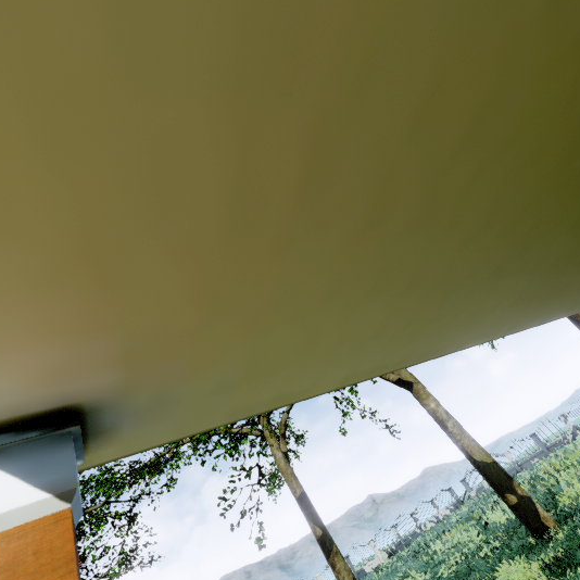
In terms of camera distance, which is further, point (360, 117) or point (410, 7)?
point (360, 117)

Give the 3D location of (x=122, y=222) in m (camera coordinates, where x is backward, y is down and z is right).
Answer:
(-0.53, -0.10, -0.26)

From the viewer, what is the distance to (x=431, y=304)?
132 centimetres

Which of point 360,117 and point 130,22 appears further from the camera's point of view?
point 360,117

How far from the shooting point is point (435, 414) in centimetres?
1321

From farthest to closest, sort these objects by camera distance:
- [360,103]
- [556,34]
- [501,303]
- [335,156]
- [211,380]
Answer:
[501,303] > [211,380] > [556,34] > [335,156] > [360,103]

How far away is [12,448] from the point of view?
690mm

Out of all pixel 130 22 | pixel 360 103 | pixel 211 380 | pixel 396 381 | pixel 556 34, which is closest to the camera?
pixel 130 22

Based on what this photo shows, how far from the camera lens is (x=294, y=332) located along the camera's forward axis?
0.99 metres

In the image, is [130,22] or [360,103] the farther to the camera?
[360,103]

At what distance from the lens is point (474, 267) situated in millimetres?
1273

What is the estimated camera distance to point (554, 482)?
1568cm

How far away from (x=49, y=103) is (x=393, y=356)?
143cm

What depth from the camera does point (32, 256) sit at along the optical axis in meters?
0.49

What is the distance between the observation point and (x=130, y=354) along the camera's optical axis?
73 centimetres

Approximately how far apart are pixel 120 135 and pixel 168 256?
0.21 metres

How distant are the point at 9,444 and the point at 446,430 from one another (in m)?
14.5

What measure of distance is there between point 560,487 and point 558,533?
6818 mm

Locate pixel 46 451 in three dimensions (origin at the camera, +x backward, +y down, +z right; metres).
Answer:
(-0.71, 0.34, -0.52)

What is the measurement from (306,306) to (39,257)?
60 centimetres

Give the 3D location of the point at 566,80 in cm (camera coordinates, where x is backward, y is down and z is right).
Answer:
(-81, -46, 61)

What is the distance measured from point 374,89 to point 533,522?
14237 millimetres

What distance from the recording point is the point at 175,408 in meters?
0.96
